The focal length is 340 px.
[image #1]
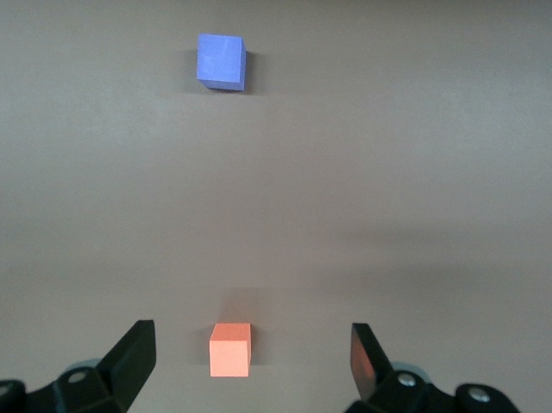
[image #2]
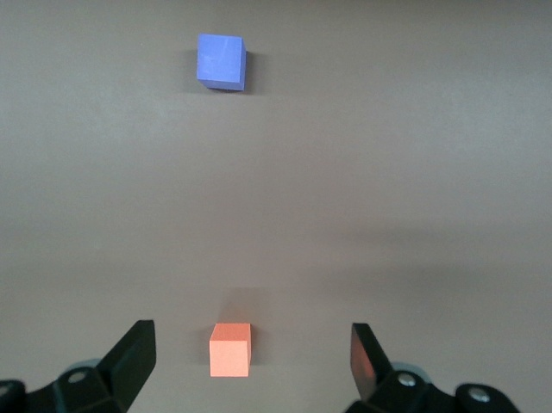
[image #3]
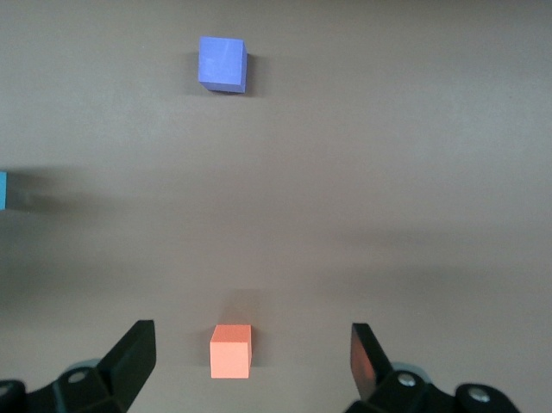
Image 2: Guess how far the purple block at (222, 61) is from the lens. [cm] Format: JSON {"result_cm": 45.9}
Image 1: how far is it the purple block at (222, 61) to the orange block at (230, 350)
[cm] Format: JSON {"result_cm": 43.6}
